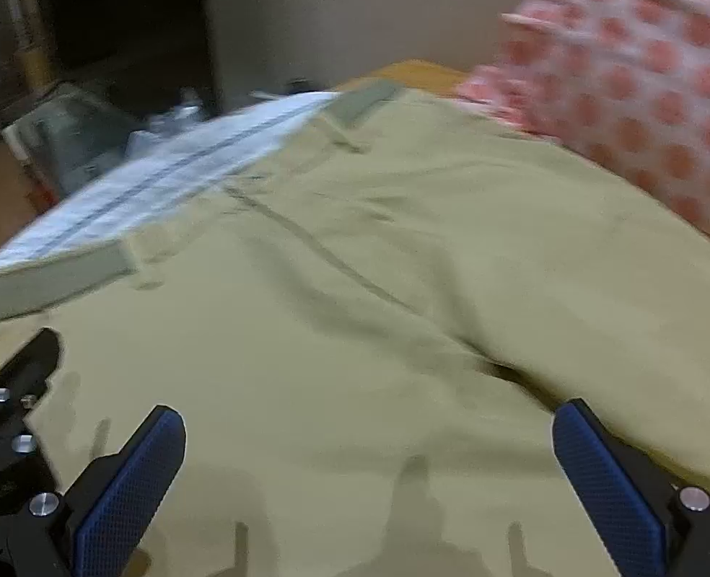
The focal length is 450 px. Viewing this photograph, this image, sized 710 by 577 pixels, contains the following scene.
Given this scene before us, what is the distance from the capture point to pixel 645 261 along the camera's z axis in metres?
0.247

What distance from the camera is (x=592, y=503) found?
80 millimetres

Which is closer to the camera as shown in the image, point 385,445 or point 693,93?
point 385,445

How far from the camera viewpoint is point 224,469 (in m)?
0.176

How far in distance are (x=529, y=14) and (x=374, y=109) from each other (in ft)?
0.648

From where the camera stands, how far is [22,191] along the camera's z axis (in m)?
1.670

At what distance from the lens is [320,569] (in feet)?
0.486

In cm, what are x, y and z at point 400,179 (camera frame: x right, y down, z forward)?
(3.1, -7.4, 29.7)

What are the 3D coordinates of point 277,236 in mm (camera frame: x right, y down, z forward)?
(-45, -30, 254)

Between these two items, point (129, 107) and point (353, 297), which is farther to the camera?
point (129, 107)

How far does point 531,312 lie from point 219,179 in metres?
0.228

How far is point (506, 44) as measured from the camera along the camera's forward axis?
0.394m

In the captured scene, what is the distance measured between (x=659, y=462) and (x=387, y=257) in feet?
0.588

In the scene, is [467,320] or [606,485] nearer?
[606,485]

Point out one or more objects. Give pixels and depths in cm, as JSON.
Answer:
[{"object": "waistband", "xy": [47, 291], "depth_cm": 22.0}]

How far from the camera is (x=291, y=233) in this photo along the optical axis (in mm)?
256

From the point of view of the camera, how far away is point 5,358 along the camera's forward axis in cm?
18.8

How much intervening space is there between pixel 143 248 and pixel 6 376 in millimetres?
152
